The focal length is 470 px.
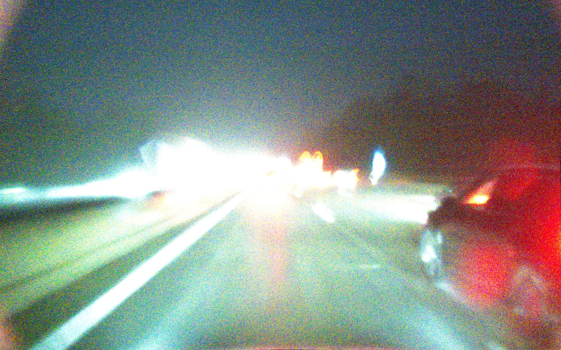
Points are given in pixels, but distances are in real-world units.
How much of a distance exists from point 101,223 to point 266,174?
71.1ft

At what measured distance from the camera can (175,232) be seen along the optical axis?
39.9 ft

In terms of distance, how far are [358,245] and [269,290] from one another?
435 cm

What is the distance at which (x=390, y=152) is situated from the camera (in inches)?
2575

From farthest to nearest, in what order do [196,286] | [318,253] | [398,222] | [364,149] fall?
[364,149] > [398,222] > [318,253] > [196,286]

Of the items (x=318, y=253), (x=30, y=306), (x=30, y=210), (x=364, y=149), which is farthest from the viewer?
(x=364, y=149)

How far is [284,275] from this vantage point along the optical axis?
284 inches

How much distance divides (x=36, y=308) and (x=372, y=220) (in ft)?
37.5

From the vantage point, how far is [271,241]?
419 inches

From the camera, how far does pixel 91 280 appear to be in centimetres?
670

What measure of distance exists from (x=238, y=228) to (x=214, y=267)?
5.06 m

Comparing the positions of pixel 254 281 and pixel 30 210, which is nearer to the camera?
pixel 254 281

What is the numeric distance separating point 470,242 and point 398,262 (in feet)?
8.75

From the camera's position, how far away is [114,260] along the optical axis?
815cm

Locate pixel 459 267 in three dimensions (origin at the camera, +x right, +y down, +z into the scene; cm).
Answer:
(215, 112, 582)

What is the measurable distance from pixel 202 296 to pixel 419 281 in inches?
122

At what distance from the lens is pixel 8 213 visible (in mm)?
9193

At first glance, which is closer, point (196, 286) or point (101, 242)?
point (196, 286)

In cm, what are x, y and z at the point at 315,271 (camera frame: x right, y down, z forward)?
(48, 150, 744)

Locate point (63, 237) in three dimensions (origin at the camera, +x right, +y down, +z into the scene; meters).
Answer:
(-3.09, 0.86, 6.58)

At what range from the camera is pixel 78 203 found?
12260 millimetres

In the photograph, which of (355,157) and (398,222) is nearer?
(398,222)

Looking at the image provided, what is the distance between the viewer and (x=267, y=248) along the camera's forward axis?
979cm
